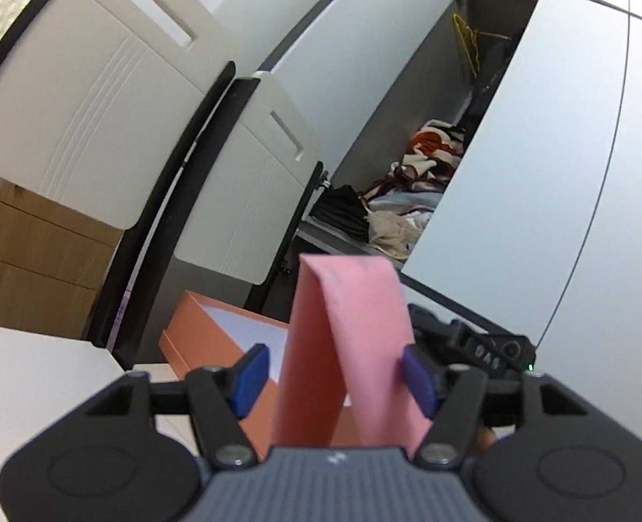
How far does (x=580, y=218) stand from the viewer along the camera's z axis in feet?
2.038

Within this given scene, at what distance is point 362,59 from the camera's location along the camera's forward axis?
0.859 m

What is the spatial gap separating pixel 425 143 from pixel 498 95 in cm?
41.2

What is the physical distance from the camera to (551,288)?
619 mm

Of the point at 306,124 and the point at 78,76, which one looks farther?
the point at 306,124

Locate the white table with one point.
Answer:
(37, 358)

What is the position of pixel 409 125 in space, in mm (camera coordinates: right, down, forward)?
(314, -490, 1159)

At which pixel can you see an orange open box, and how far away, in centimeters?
(210, 333), 46.5 centimeters

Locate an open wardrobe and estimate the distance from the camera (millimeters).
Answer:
[416,184], 995 millimeters

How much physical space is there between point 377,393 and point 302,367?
0.041m

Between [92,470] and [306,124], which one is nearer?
[92,470]

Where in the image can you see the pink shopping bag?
[355, 296]

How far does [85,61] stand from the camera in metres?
0.289

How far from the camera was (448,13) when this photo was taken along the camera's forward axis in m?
1.050

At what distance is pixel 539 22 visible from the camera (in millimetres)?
780

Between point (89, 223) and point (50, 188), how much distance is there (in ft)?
1.858

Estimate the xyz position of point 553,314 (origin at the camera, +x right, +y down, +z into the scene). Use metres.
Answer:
(0.486, 0.111, 0.604)

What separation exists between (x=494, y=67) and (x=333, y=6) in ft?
2.258

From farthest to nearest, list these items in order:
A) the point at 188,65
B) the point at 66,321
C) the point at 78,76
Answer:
the point at 66,321, the point at 188,65, the point at 78,76

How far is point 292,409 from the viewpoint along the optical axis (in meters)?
0.157

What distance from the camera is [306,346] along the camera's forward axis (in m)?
0.155
